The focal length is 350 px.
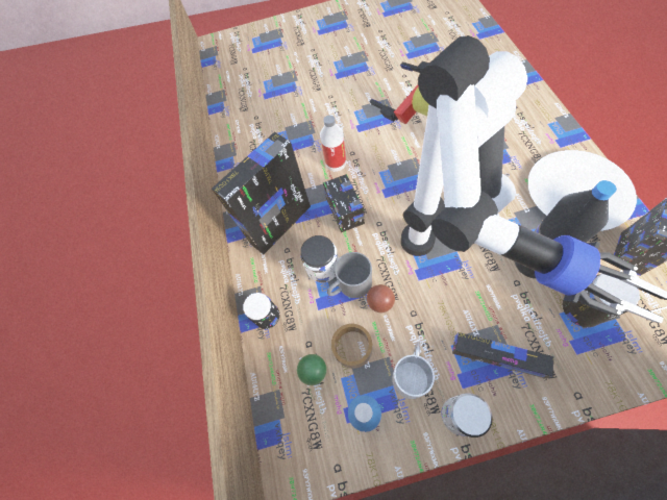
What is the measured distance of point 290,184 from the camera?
87.1 cm

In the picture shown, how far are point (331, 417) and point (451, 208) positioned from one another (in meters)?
0.529

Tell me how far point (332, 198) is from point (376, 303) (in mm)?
296

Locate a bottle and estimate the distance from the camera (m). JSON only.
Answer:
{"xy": [332, 145], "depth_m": 0.961}

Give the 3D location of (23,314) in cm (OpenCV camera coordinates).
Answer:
(-166.5, 34.4, 190.7)

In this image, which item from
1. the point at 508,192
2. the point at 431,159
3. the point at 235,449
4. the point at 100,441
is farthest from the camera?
the point at 100,441

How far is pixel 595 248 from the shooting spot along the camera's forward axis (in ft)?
1.636

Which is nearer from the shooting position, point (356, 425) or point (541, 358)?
point (356, 425)

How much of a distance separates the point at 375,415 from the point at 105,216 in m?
2.146

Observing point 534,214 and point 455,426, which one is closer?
point 455,426

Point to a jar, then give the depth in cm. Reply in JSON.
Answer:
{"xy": [261, 310], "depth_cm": 79.2}

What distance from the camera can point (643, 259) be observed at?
2.577 ft

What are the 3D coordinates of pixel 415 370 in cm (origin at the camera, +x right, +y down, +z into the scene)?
(18.2, 26.8, 79.1)

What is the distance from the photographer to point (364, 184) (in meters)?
1.028

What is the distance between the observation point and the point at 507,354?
0.751 meters

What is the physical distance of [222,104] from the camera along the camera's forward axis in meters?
1.240

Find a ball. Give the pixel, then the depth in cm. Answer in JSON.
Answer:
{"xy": [380, 298], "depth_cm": 80.8}

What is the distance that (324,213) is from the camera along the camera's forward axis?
1001 mm

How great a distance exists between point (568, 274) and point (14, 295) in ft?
8.428

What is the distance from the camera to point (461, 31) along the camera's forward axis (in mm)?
1271
